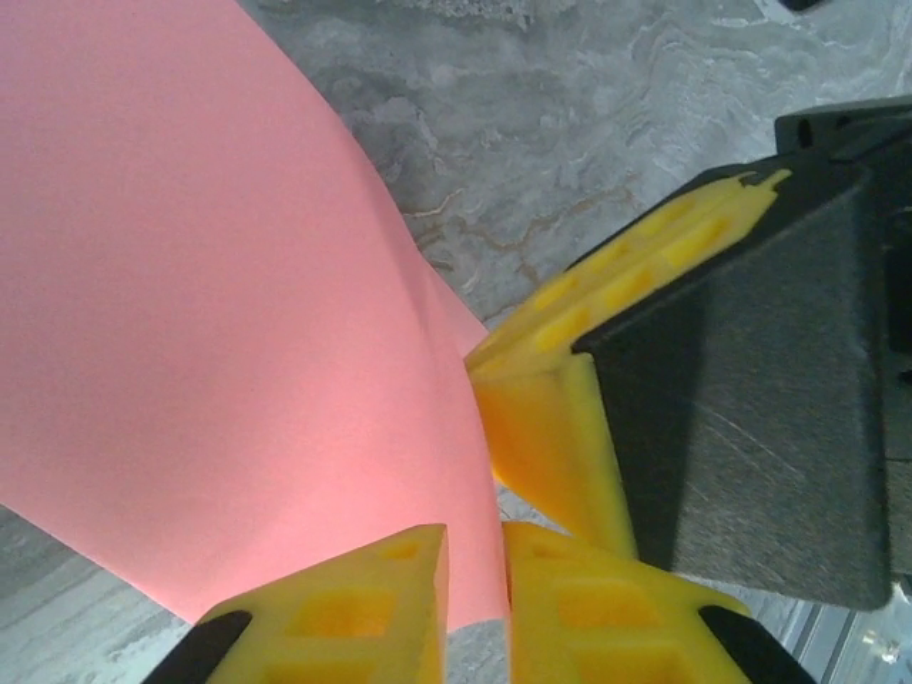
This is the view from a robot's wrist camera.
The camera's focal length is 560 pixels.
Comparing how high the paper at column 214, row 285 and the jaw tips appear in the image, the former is higher.
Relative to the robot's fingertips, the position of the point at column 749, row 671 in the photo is lower.
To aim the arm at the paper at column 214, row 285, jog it 2 in left and 1 in up.
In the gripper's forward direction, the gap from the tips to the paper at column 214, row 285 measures 2 in.
